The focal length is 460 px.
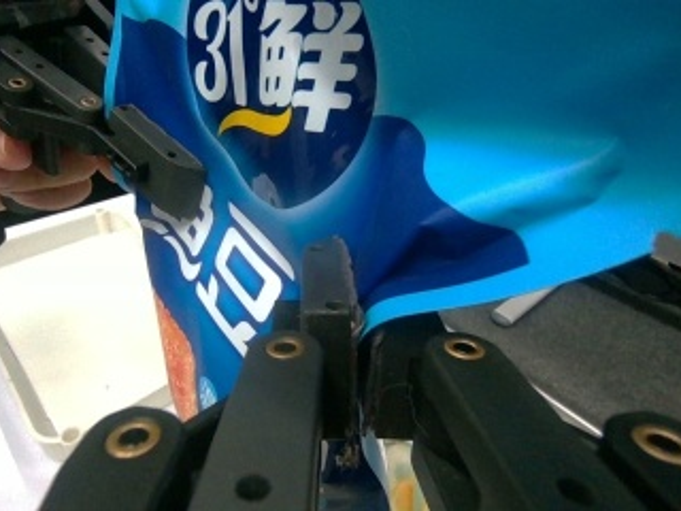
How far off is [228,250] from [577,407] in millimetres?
1403

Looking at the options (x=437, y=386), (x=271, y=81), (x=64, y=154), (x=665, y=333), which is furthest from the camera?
(x=665, y=333)

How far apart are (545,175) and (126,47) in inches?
4.99

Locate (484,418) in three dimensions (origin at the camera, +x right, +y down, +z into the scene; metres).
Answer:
(0.018, 0.020, 0.059)

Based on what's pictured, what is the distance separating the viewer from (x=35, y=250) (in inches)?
22.00

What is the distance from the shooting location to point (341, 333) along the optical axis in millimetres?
78

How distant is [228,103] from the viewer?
0.130m

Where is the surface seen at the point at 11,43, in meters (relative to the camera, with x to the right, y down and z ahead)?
(-0.122, -0.079, 0.160)

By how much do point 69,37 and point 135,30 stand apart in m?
0.065

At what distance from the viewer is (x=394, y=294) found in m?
0.083

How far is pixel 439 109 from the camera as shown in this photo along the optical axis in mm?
81

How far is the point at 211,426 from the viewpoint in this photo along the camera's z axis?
2.52 inches

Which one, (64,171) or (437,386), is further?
(64,171)

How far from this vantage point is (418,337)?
3.23 inches

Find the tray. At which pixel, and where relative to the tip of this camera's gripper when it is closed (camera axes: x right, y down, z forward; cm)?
[64,309], offset (-31.1, 5.5, 38.5)

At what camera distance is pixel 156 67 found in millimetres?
137

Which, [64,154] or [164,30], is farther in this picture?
[64,154]

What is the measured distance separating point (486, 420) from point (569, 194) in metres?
0.035
